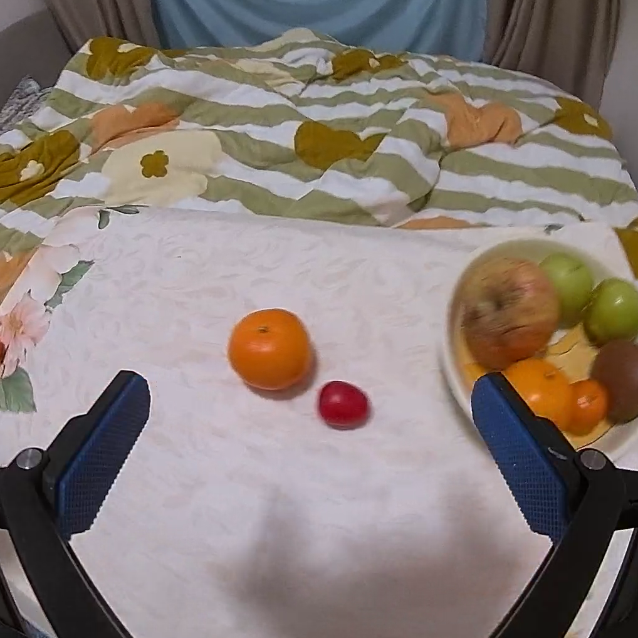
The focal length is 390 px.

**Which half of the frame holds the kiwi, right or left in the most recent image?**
right

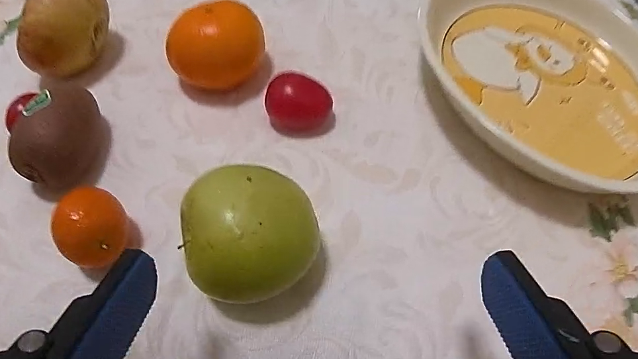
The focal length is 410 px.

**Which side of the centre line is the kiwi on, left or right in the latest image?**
left

